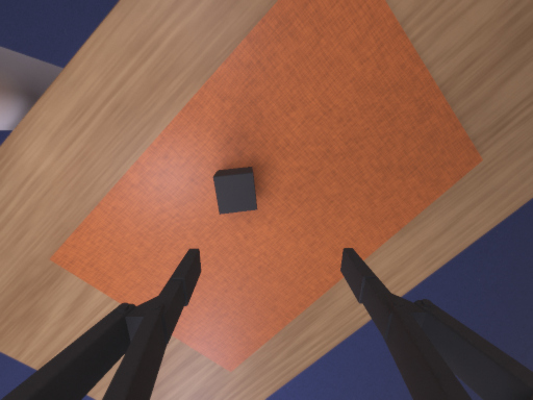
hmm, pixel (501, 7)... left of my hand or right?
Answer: Right.
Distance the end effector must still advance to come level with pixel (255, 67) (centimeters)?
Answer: Around 13.1 cm.
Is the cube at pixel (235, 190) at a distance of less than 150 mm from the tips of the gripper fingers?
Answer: Yes.
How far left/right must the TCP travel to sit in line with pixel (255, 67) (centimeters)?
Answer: Left: 1.2 cm.
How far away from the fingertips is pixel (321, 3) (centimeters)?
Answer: Around 26.1 cm.
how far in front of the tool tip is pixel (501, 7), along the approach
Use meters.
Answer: Around 0.149 m.
